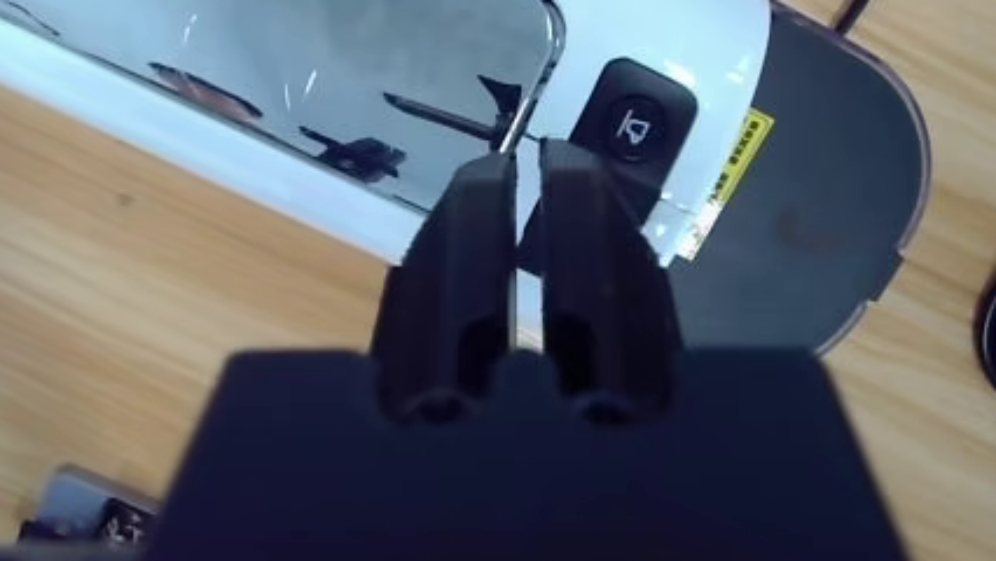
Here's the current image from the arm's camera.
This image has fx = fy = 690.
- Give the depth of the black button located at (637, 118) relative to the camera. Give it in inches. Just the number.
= 5.2
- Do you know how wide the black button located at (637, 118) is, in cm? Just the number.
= 1.1
